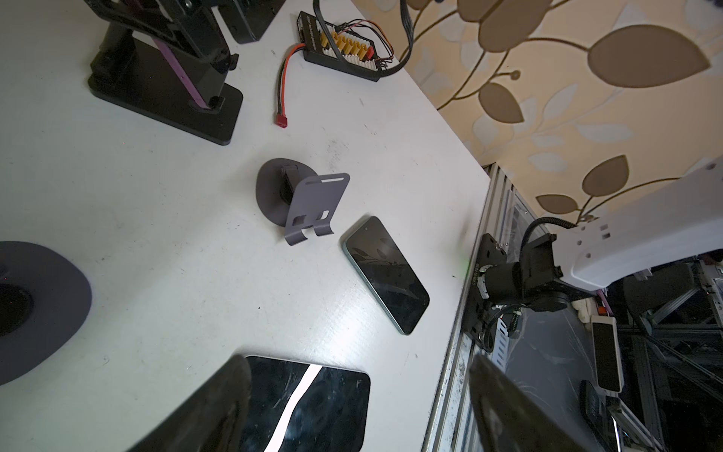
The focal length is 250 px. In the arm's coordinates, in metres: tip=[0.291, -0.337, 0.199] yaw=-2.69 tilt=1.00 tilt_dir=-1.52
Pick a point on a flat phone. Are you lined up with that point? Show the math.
Flat phone: pixel (313, 403)
Going straight down, the gripper lands at: (258, 356)
Offset right in the picture ≈ 0.058 m
Offset up in the picture ≈ -0.040 m
Picture right, in the arm's axes = (cos(yaw), sin(yaw)) = (cos(-2.69), sin(-2.69)) = (-0.900, -0.436)
Picture up, in the arm's axes = (-sin(yaw), cos(yaw)) = (0.436, -0.900)
Move = offset right × picture right + offset up × picture up = 0.058 × (-0.900, -0.436) + (-0.040) × (0.436, -0.900) = (-0.070, 0.011) m
Target = tip + move = (0.291, -0.337) + (-0.070, 0.011) = (0.221, -0.326) m
Distance to move = √((-0.070)² + 0.011²) = 0.071 m
Lined up (within 0.02 m)? 0.071 ≥ 0.02, so no
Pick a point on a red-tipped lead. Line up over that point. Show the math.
Red-tipped lead: pixel (282, 120)
Going straight down, the gripper lands at: (258, 356)
Offset right in the picture ≈ -0.012 m (measured parallel to the ground, though from here the point appears right of the landing spot)
Offset up in the picture ≈ 0.247 m
Picture right, in the arm's axes = (cos(yaw), sin(yaw)) = (cos(-2.69), sin(-2.69)) = (-0.900, -0.436)
Picture up, in the arm's axes = (-sin(yaw), cos(yaw)) = (0.436, -0.900)
Move = offset right × picture right + offset up × picture up = -0.012 × (-0.900, -0.436) + 0.247 × (0.436, -0.900) = (0.118, -0.217) m
Target = tip + move = (0.291, -0.337) + (0.118, -0.217) = (0.409, -0.554) m
Distance to move = √(0.118² + (-0.217)²) = 0.247 m
Lined up already (within 0.02 m)? 0.247 ≥ 0.02, so no
